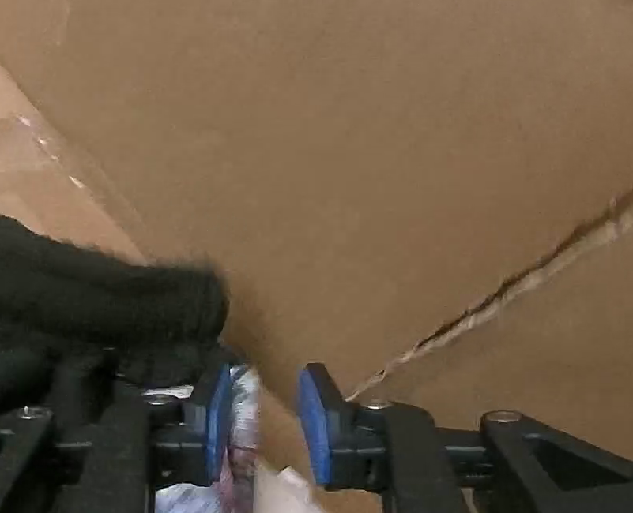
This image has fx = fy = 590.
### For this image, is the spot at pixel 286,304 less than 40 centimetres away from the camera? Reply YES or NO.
YES

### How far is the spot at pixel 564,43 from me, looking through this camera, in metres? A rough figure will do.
Roughly 0.12 metres

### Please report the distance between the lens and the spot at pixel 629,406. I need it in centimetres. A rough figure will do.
Roughly 12 centimetres

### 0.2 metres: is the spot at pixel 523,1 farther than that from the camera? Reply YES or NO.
NO

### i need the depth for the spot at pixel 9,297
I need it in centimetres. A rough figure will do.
Roughly 17 centimetres

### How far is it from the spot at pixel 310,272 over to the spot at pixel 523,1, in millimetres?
Roughly 113 millimetres

